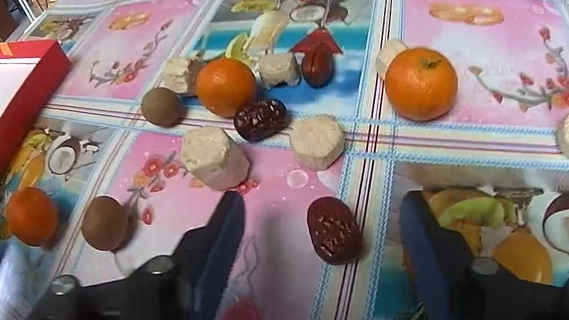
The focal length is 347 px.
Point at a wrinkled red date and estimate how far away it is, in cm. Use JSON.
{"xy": [334, 230], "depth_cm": 12.2}
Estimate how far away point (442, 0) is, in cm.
22.9
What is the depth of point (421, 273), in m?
0.087
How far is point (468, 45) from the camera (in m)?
0.196
